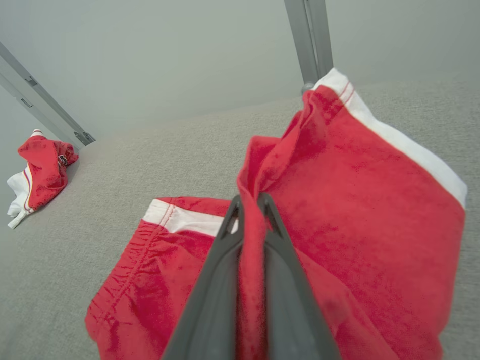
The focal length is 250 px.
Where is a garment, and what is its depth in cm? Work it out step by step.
Pixel: (37, 183)
Opposite edges: (18, 223), (53, 140)
Size in the image = √((53 − 18)² + (223 − 140)²) = 90 px
Physical size ≈ 15.6 cm
Depth = focal length × physical size / size in the image = 250 × 15.6 / 90 = 43.3 cm
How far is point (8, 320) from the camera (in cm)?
26.8
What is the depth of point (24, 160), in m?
0.844
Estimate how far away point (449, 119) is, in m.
0.219
